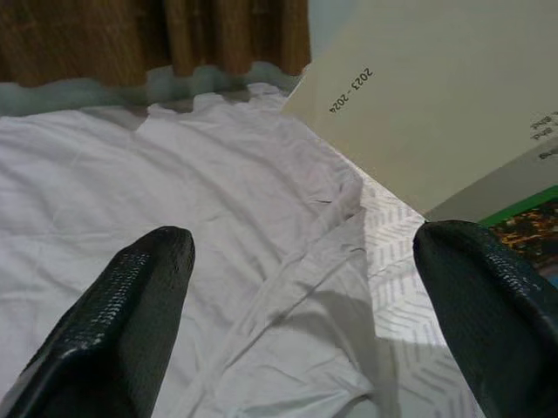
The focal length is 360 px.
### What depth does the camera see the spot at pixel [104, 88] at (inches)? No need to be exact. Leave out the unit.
34

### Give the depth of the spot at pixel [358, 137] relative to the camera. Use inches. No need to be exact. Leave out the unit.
9

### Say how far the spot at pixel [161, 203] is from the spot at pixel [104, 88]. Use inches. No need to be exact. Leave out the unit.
18

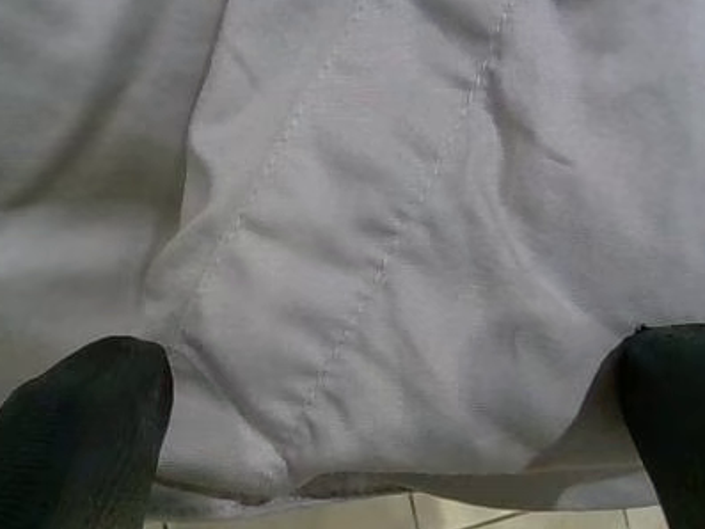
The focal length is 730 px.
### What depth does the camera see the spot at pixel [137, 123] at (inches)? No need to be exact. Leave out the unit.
5

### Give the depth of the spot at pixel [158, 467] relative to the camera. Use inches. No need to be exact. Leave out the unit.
4

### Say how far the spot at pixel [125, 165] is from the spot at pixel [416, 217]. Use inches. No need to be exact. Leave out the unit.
2

